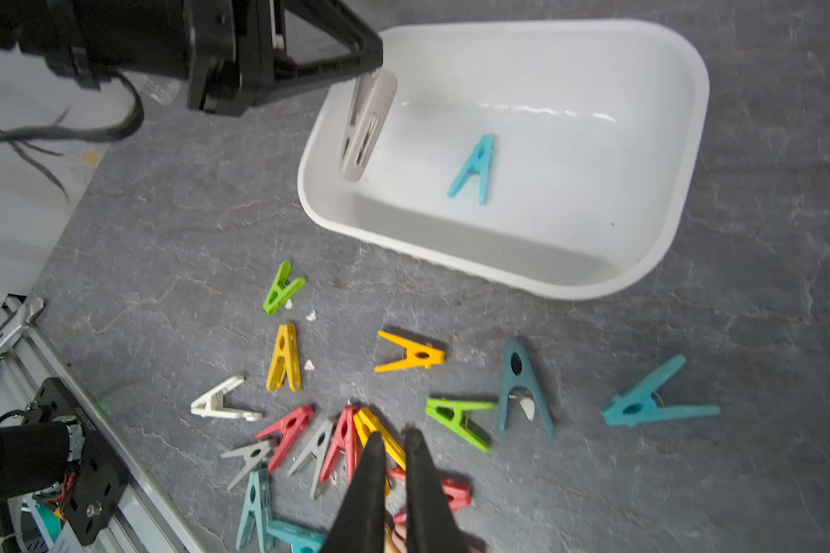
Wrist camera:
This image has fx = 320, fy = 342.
distance left right from fingers to the yellow clothespin @ (284,363) (cm)? Return JSON. Positive means right.
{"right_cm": -9.6}

how far in front of the tool tip is the yellow clothespin @ (284,363), along the approach
Give it in cm. Return JSON.
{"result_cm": 15.9}

